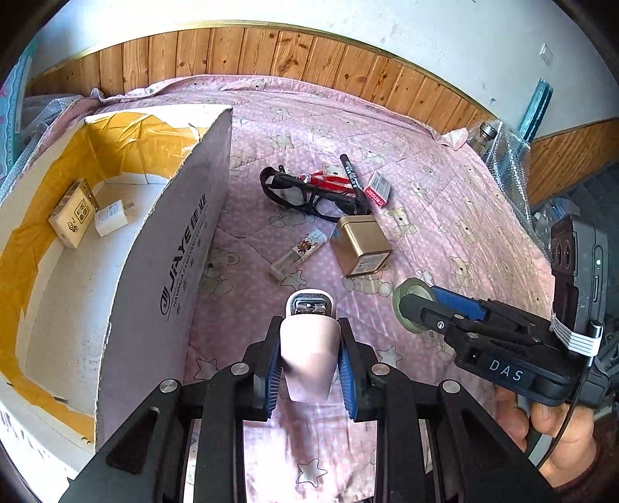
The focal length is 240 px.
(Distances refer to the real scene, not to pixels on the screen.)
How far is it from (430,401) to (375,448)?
0.493ft

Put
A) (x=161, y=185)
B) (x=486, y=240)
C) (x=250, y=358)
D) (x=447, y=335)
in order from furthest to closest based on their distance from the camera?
(x=486, y=240)
(x=161, y=185)
(x=447, y=335)
(x=250, y=358)

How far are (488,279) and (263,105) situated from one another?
62.2 centimetres

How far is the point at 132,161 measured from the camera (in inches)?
9.19

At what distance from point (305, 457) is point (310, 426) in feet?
0.095

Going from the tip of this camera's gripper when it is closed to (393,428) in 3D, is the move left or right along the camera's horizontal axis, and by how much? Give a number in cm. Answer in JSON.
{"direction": "right", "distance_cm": 2.4}

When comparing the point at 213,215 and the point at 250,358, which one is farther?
the point at 213,215

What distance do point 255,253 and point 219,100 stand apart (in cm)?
46.7

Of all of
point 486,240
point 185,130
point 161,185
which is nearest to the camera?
point 185,130

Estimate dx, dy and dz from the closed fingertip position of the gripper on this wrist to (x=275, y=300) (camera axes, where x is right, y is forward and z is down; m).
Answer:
(-0.033, 0.095, 0.002)

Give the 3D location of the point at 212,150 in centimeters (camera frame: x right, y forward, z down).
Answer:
(-8.3, 17.7, -9.6)

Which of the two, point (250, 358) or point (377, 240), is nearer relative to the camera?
point (250, 358)

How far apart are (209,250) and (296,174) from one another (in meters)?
0.186

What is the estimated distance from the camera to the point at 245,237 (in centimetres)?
25.9

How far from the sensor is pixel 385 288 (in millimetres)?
263

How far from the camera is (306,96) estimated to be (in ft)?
1.819

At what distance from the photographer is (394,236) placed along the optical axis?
32.1 centimetres

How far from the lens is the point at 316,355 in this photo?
85mm

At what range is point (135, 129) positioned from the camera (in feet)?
0.644

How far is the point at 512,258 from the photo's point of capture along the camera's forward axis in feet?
1.316

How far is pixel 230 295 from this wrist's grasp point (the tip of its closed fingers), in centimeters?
11.4

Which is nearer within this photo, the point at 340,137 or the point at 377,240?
the point at 377,240

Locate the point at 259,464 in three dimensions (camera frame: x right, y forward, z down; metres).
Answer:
(-0.040, 0.134, 0.160)

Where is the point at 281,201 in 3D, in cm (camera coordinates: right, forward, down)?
(-3.6, 29.4, -7.7)

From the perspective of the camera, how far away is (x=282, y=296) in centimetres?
23.0

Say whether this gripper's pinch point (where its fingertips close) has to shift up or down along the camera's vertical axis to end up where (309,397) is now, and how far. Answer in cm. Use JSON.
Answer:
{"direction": "down", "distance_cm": 3.2}

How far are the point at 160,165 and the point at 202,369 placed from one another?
0.835ft
